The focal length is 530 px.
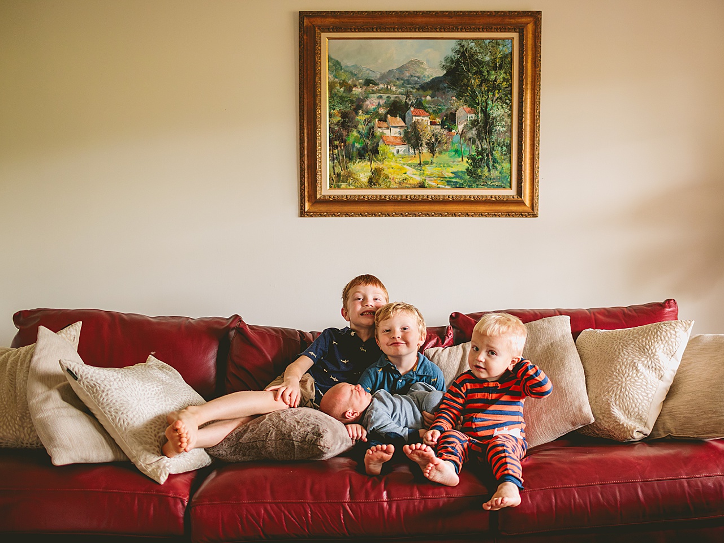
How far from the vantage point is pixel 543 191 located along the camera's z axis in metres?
2.62

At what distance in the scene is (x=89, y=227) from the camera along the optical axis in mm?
2659

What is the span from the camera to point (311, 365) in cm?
209

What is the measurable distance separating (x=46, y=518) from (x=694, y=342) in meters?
2.21

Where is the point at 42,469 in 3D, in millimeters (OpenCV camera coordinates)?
(-957, 594, 1634)

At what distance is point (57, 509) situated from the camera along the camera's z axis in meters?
1.54

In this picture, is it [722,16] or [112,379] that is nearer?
[112,379]

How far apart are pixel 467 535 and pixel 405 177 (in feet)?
5.40

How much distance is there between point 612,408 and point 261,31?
226 cm

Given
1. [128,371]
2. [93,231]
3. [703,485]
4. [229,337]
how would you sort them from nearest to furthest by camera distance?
[703,485]
[128,371]
[229,337]
[93,231]

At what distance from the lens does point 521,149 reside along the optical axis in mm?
2591

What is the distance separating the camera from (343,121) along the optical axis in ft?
8.60

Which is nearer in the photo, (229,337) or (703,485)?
(703,485)

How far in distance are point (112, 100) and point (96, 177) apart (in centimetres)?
38

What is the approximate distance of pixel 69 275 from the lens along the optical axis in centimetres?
267

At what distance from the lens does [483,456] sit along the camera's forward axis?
1.67 metres

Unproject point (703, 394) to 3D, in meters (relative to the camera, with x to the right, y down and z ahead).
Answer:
(1.14, 0.41, 1.75)

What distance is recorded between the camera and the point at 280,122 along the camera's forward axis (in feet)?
8.62

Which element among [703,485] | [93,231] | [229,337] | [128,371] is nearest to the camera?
[703,485]

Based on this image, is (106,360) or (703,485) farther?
(106,360)

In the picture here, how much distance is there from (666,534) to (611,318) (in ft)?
2.89

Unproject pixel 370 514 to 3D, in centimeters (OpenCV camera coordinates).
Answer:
(2, 69, 151)

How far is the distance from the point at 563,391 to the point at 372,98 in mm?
1612
